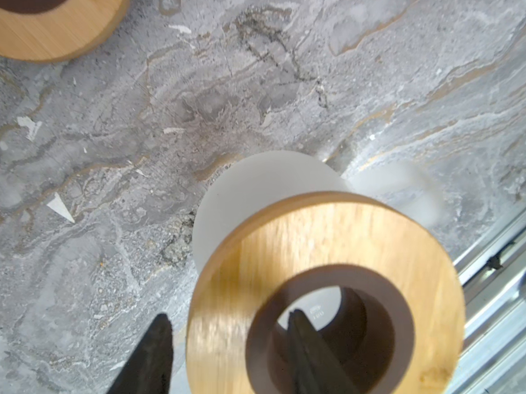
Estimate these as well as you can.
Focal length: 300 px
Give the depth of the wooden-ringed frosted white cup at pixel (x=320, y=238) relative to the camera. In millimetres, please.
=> around 89 mm
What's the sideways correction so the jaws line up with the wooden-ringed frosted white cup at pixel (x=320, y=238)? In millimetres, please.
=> 28 mm right
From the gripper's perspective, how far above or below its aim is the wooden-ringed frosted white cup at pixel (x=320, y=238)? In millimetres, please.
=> 28 mm up
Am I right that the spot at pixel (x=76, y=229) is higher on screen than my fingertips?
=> yes
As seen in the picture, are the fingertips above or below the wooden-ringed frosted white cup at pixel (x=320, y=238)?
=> below
